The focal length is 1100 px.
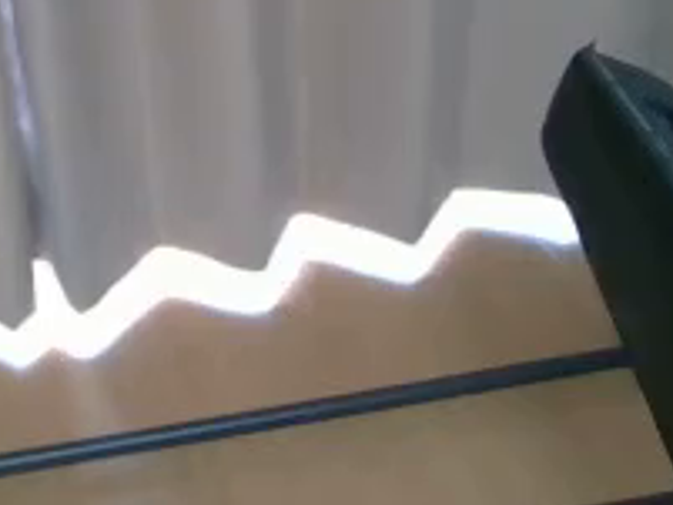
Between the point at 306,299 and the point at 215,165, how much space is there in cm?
17.4

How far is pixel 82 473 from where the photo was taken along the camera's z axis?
0.939m

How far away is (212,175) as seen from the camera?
1062 mm

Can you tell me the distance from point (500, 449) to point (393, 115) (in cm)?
31.8

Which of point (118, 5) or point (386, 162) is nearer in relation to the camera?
point (118, 5)

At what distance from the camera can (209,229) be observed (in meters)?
1.105

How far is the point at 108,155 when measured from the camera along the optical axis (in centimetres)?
100.9

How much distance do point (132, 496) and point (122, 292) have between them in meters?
0.239

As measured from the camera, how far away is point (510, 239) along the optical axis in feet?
4.051

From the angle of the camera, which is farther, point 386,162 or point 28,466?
point 386,162

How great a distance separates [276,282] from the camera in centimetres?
114.8

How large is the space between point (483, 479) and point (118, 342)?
35.0cm

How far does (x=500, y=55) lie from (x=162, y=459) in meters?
0.504

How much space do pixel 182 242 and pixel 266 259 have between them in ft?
0.282

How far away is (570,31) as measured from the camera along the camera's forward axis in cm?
110.4

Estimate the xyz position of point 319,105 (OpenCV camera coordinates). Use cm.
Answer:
(-1.9, -14.2, 106.7)

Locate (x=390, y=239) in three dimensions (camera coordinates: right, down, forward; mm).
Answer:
(49, -16, 1179)

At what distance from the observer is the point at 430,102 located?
3.532ft

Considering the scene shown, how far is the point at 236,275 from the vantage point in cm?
113.2

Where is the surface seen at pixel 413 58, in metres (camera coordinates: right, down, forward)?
(0.066, -0.181, 1.044)
